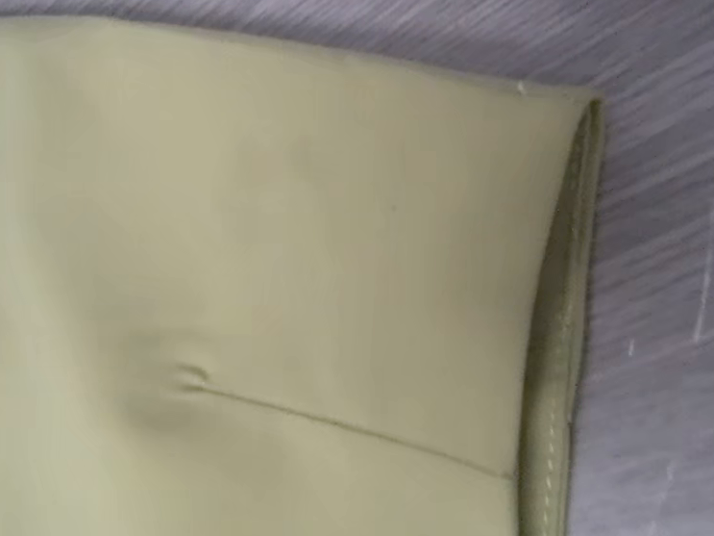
1. From the camera's point of view, is pixel 658,389 more than 28 centimeters away?
No
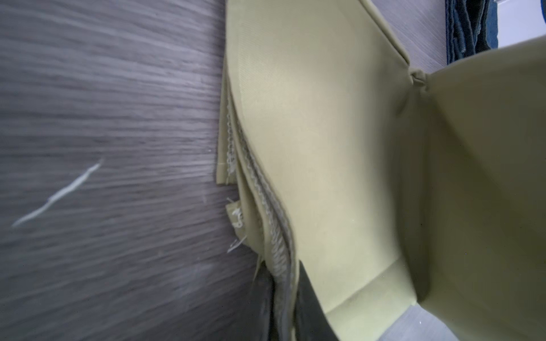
2. From the camera's point of view, is pixel 275,225 more than 5 centimeters away?
Yes
